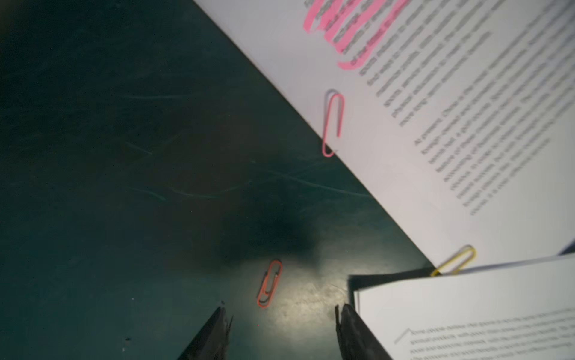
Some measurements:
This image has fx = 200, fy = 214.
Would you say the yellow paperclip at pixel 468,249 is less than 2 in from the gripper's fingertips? nope
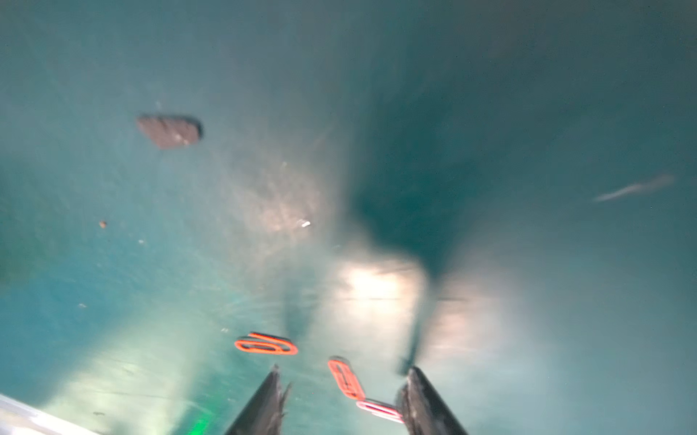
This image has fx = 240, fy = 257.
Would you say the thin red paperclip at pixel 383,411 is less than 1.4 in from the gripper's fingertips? nope
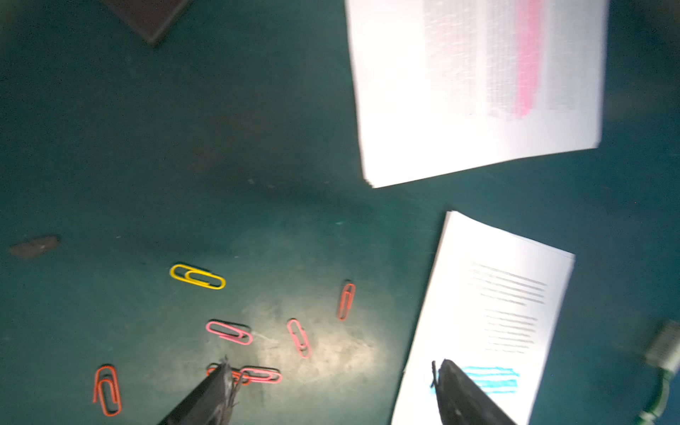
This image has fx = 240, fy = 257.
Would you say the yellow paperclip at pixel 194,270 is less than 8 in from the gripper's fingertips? yep
